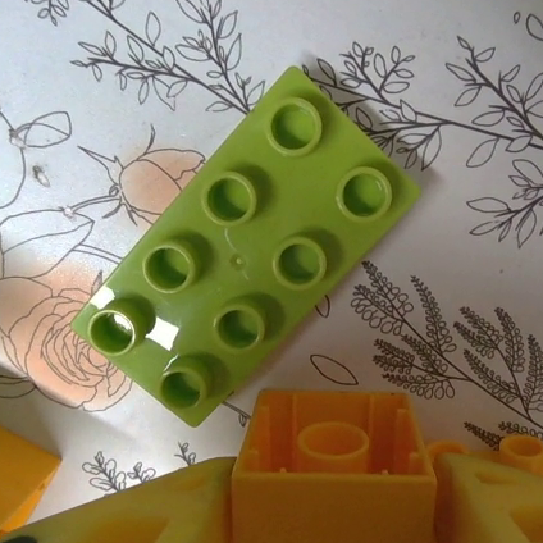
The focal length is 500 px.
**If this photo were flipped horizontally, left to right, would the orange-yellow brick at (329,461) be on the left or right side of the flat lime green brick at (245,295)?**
Left.

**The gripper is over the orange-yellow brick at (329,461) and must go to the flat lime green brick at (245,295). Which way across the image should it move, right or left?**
Left.

